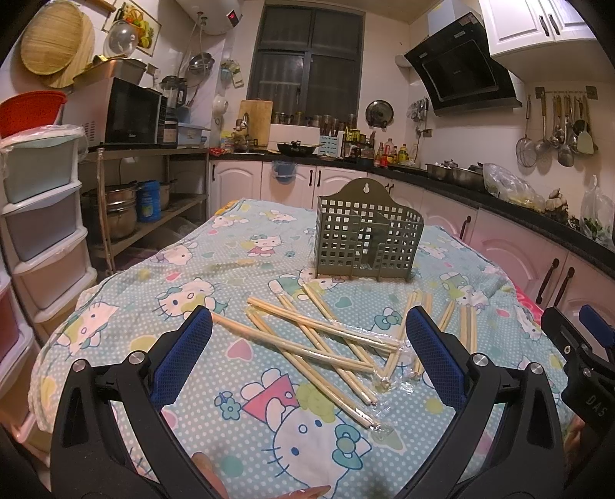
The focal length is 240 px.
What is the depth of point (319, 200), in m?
0.38
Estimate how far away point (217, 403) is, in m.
0.15
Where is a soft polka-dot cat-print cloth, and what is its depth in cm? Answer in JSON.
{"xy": [215, 261], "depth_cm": 38.4}
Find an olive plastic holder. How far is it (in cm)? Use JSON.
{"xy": [367, 242], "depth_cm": 38.7}
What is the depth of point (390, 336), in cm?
25.3
